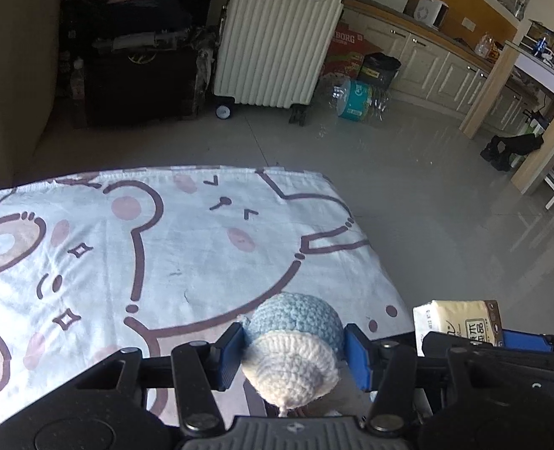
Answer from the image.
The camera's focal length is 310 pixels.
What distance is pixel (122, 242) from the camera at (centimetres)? 39.3cm
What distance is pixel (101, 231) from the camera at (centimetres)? 39.8cm
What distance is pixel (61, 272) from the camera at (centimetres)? 33.8cm
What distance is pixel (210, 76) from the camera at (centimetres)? 96.1cm
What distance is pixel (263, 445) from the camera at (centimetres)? 5.4cm
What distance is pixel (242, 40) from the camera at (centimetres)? 90.8cm
